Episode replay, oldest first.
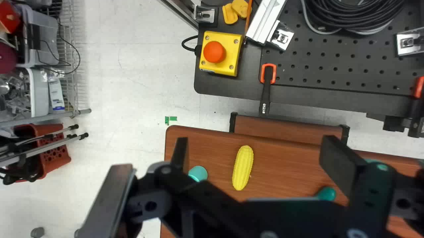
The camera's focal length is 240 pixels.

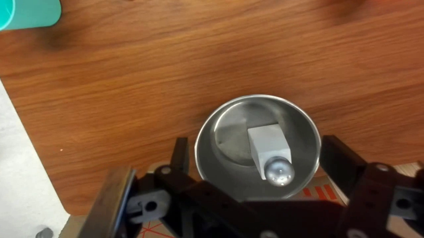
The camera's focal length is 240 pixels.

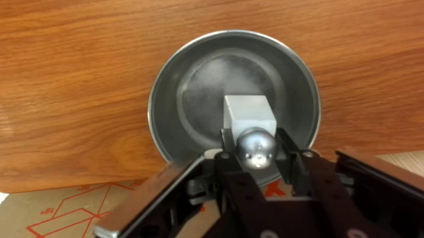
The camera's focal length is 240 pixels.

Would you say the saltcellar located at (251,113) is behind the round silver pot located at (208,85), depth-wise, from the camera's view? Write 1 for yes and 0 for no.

0

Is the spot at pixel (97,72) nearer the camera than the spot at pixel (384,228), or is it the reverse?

The spot at pixel (384,228)

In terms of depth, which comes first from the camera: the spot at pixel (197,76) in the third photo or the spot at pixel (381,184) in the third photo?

The spot at pixel (381,184) in the third photo

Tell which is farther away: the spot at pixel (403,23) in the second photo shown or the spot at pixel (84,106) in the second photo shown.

The spot at pixel (84,106) in the second photo shown

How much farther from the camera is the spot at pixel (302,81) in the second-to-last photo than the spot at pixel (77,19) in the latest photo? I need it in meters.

0.06 metres

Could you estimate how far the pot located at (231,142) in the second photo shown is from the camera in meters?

Approx. 0.28 metres

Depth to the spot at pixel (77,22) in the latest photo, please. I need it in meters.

Approx. 0.20 metres

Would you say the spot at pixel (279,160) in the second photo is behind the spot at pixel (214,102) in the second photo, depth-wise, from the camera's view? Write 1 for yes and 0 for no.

0

